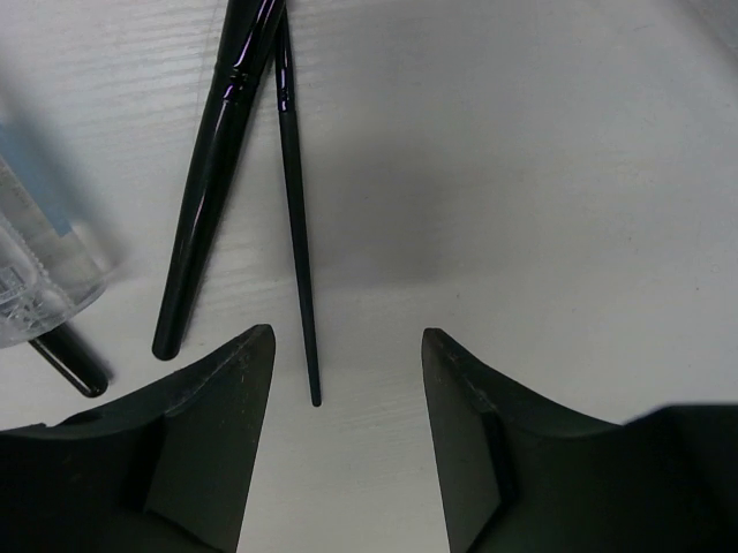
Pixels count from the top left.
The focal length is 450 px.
**Question:** Is the distance from the camera to point (21, 332) smaller than the distance from the camera to point (115, 362)?
**Answer:** Yep

**Question:** How far off is point (227, 269) from whoever took this picture, in cm?
**Answer:** It's roughly 17.5cm from the lens.

**Question:** Point (336, 29) or point (626, 386), farther from camera?
**Answer:** Point (626, 386) is the farther one.

**Question:** Determine the distance from point (227, 269) to point (626, 386). (in cm)
**Answer:** Around 18.8cm, point to point.

**Question:** Under 29cm from the camera, point (421, 300)?
**Answer:** Yep

**Question:** What's the z-distance of point (559, 150) from the camera, in cm?
**Answer:** Looks like 16.1cm.

**Question:** How long would a straight line from point (559, 150) to point (336, 29) be, in cm?
**Answer:** Best guess: 8.8cm.

